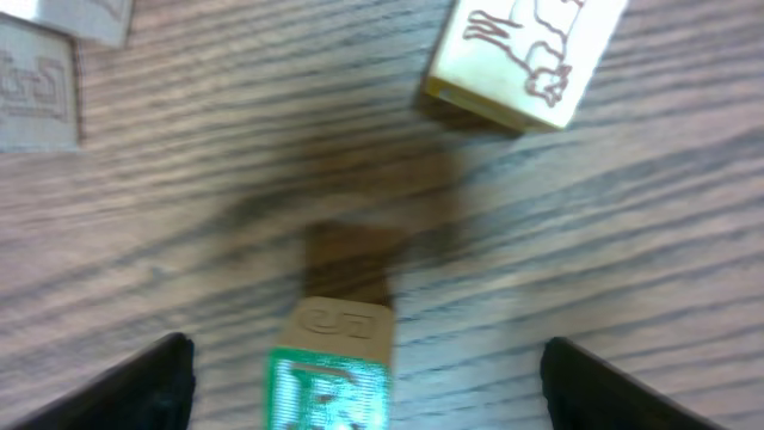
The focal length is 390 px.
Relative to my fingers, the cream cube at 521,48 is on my right.
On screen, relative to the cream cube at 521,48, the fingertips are lower.
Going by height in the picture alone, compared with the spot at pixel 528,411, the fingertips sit higher.
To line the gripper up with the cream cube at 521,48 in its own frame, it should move 1.1 in to the right and 2.7 in up.
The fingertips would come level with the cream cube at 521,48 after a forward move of 0.4 in.
